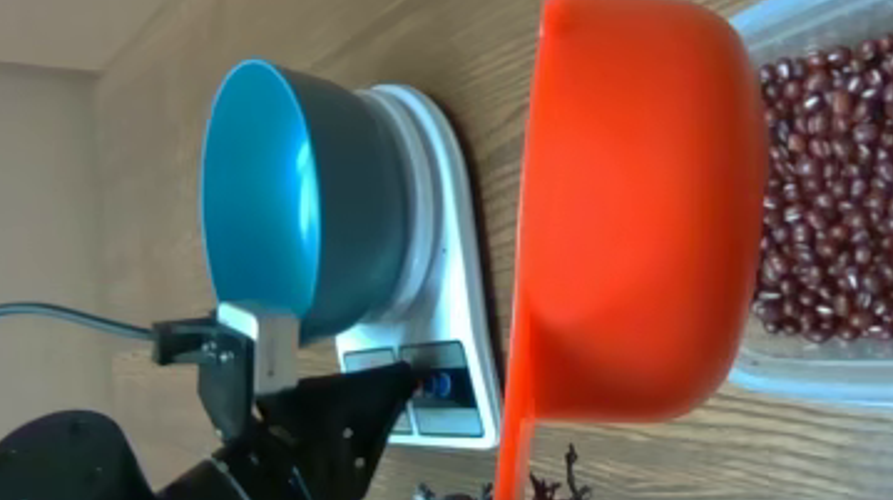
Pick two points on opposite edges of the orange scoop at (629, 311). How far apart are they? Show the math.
Actual span ~ 2.6 cm
Opposite edges: (516, 301), (742, 321)
Apparent span = sqrt((742 - 516)**2 + (321 - 301)**2) = 227 px
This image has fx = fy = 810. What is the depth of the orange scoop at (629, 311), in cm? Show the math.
Depth = focal length * actual span / apparent span = 810 * 2.6 / 227 = 9.3 cm
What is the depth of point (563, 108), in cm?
8.8
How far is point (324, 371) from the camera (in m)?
0.611
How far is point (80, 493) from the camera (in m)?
0.319
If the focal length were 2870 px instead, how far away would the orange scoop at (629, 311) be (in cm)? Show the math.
Depth = focal length * actual span / apparent span = 2870 * 2.6 / 227 = 32.9 cm
